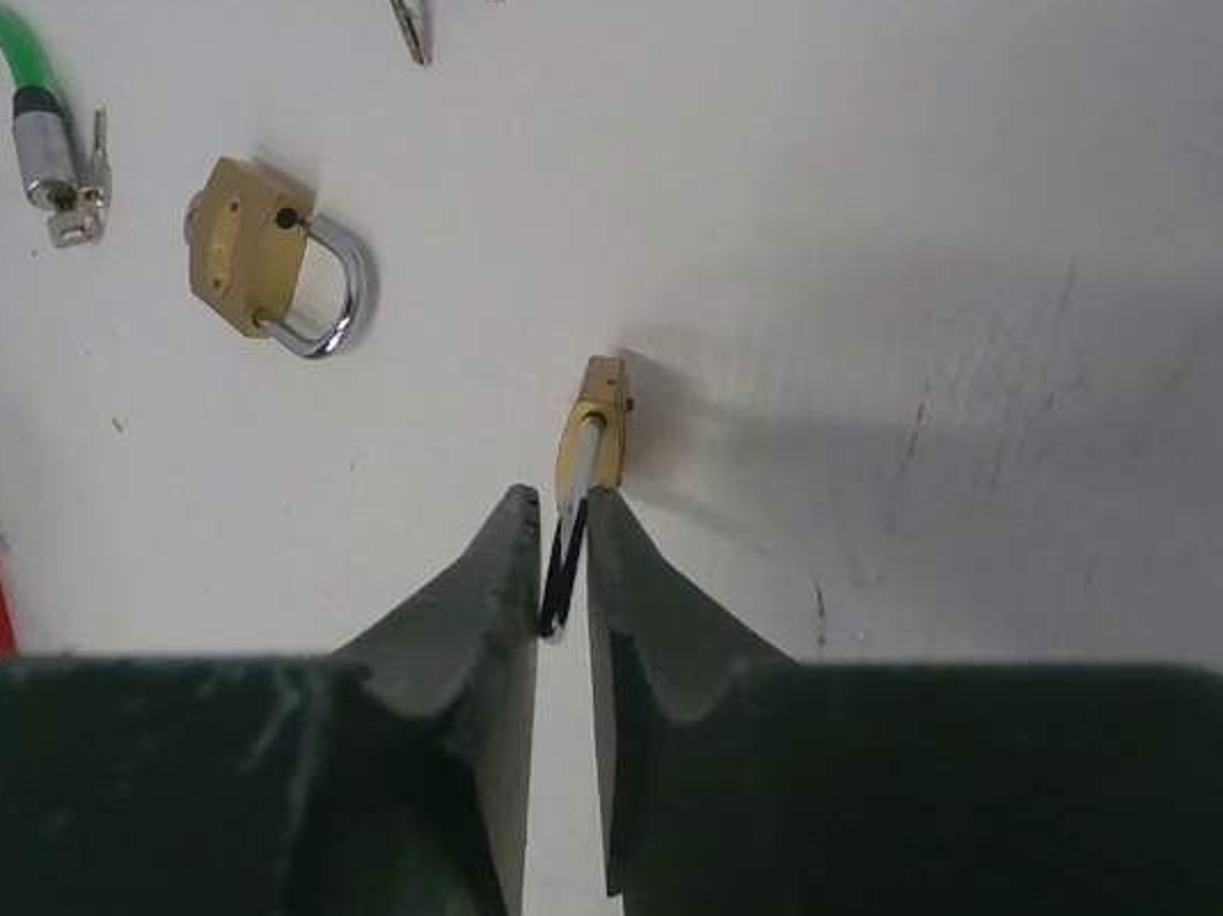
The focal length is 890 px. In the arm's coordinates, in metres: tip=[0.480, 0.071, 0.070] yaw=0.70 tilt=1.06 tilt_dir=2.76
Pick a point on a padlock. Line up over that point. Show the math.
Padlock: at (603, 399)
Going straight down, the gripper lands at: (716, 482)
Offset right in the picture ≈ -0.014 m
Offset up in the picture ≈ 0.017 m
Picture right, in the arm's axes = (cos(yaw), sin(yaw)) = (cos(0.70), sin(0.70)) = (0.765, 0.644)
Picture up, in the arm's axes = (-sin(yaw), cos(yaw)) = (-0.644, 0.765)
Move = offset right * picture right + offset up * picture up = -0.014 * (0.765, 0.644) + 0.017 * (-0.644, 0.765) = (-0.022, 0.004) m
Goal = tip + move = (0.480, 0.071) + (-0.022, 0.004) = (0.458, 0.075) m
Distance to move = sqrt((-0.022)^2 + 0.004^2) = 0.022 m
Lined up before moving (within 0.02 m)? 0.022 >= 0.02, so no
